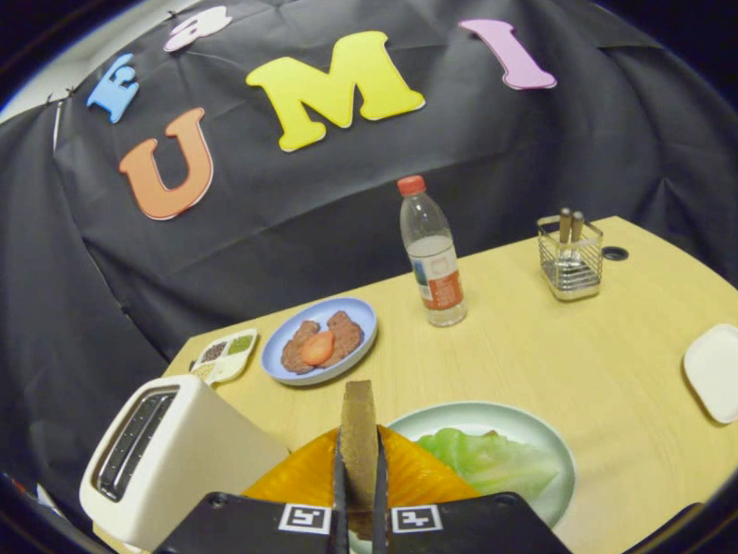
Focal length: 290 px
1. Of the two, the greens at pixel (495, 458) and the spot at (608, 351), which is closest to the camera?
greens at pixel (495, 458)
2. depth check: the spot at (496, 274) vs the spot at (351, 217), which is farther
spot at (351, 217)
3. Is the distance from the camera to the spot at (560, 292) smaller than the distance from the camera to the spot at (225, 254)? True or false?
true
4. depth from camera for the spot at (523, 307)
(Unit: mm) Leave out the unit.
398
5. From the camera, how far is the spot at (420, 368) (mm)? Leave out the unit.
363
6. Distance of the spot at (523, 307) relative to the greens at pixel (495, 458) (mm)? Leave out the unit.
286
